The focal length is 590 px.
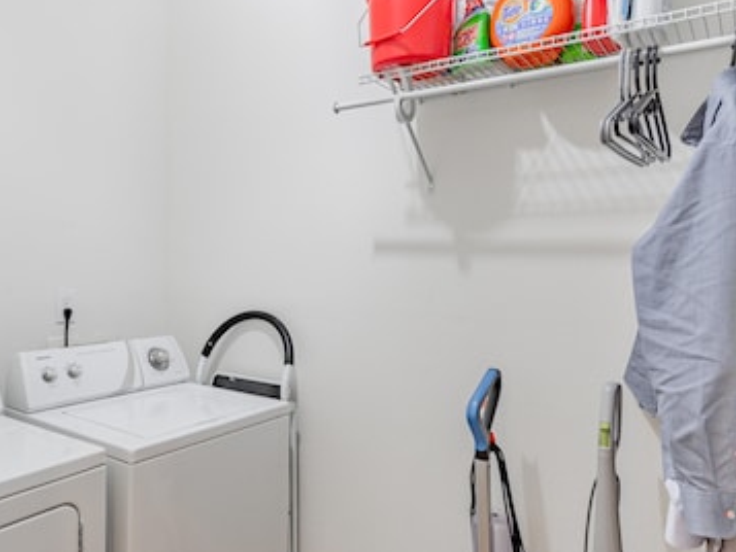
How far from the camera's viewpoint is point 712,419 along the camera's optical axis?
102 cm

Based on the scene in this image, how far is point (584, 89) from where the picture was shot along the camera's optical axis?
172 centimetres

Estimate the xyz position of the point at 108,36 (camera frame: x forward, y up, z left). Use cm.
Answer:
(226, 98, 106)

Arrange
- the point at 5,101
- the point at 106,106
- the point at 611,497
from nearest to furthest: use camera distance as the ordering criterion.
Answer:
the point at 611,497, the point at 5,101, the point at 106,106

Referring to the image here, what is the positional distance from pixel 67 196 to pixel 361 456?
145 cm

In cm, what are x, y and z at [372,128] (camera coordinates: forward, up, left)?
(203, 50, 0)

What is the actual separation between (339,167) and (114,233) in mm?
983

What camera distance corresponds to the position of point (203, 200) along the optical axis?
95.5 inches

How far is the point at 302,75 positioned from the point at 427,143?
0.59m

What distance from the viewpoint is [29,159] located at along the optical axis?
1.99 meters

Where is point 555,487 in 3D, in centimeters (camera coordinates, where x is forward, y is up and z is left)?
(177, -59, -50)

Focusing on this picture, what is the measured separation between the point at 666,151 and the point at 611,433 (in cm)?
71

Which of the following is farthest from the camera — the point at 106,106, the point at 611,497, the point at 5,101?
the point at 106,106

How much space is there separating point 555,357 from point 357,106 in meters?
0.96

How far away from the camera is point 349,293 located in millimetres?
2084

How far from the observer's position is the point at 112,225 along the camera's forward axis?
90.7 inches

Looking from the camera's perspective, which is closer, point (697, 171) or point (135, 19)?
point (697, 171)

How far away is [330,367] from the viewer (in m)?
2.12

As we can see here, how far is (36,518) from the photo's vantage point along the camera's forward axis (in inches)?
49.0

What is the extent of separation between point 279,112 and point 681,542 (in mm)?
1782

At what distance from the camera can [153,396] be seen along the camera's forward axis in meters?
2.02

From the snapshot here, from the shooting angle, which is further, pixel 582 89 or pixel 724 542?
pixel 582 89

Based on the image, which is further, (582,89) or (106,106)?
(106,106)
